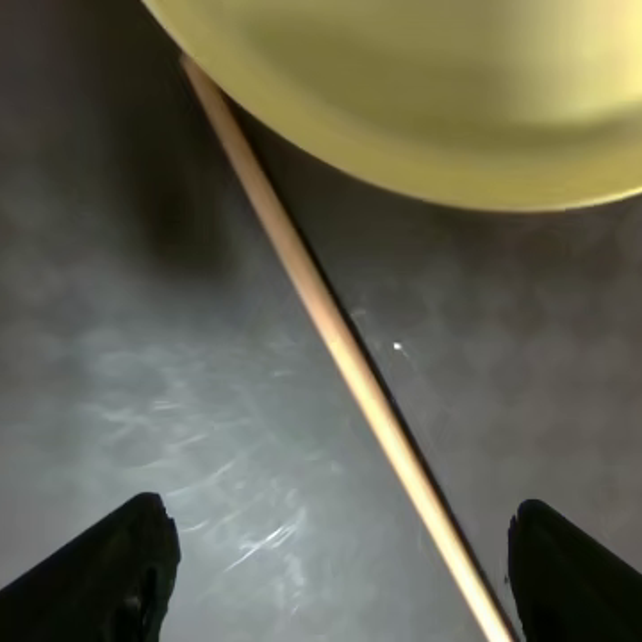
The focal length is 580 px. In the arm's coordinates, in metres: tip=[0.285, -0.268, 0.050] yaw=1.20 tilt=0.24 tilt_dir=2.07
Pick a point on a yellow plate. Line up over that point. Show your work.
Yellow plate: at (516, 88)
Where the gripper would land: (304, 394)
Error right in the picture ≈ 0.048 m
Error up in the picture ≈ 0.075 m
Picture right, in the arm's axes = (cos(yaw), sin(yaw)) = (cos(1.20), sin(1.20)) = (0.362, 0.932)
Picture up, in the arm's axes = (-sin(yaw), cos(yaw)) = (-0.932, 0.362)
Move = error right · picture right + error up · picture up = 0.048 · (0.362, 0.932) + 0.075 · (-0.932, 0.362) = (-0.053, 0.072) m
Target = tip + move = (0.285, -0.268) + (-0.053, 0.072) = (0.232, -0.196) m
Length of the move = √((-0.053)² + 0.072²) = 0.089 m
Already lined up (within 0.02 m)? 0.089 ≥ 0.02, so no
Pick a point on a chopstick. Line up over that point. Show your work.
Chopstick: at (337, 339)
Where the gripper would land: (304, 394)
Error right in the picture ≈ 0.008 m
Error up in the picture ≈ 0.015 m
Picture right, in the arm's axes = (cos(yaw), sin(yaw)) = (cos(1.20), sin(1.20)) = (0.362, 0.932)
Picture up, in the arm's axes = (-sin(yaw), cos(yaw)) = (-0.932, 0.362)
Move = error right · picture right + error up · picture up = 0.008 · (0.362, 0.932) + 0.015 · (-0.932, 0.362) = (-0.011, 0.013) m
Target = tip + move = (0.285, -0.268) + (-0.011, 0.013) = (0.274, -0.255) m
Length of the move = √((-0.011)² + 0.013²) = 0.017 m
Already lined up (within 0.02 m)? 0.017 < 0.02, so yes
